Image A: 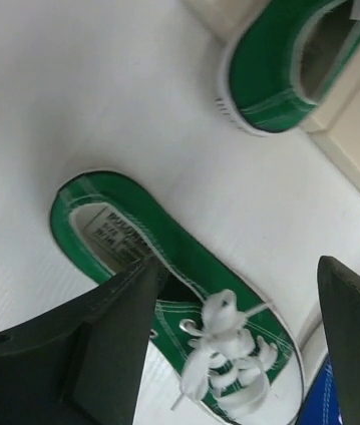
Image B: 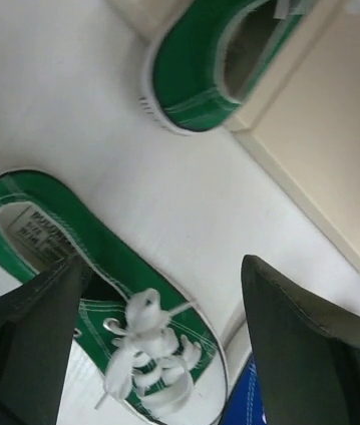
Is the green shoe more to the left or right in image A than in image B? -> Right.
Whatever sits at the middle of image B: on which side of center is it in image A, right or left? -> Right.
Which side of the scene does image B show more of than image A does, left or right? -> Right.
